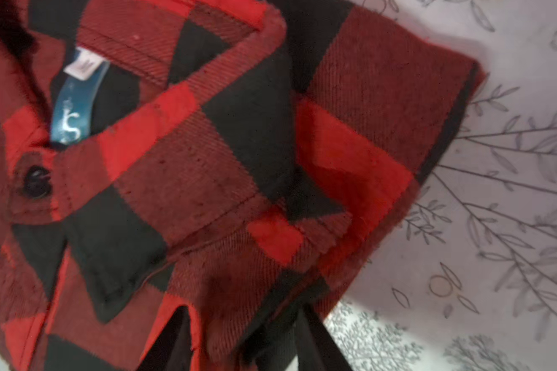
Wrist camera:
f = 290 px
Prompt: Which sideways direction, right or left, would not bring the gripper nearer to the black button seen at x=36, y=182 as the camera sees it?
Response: right

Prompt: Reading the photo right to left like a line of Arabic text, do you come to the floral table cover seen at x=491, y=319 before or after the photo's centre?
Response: before

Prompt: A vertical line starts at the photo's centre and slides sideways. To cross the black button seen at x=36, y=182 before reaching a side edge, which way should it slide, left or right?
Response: left

